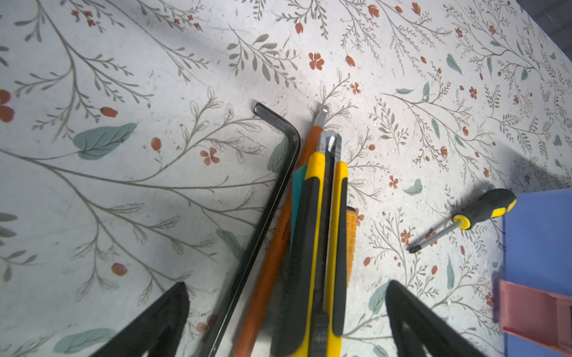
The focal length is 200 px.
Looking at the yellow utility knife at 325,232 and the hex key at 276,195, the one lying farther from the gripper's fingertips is the hex key.
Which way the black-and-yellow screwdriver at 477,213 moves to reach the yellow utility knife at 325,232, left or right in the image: left.
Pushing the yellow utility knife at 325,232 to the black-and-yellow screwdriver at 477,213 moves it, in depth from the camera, farther
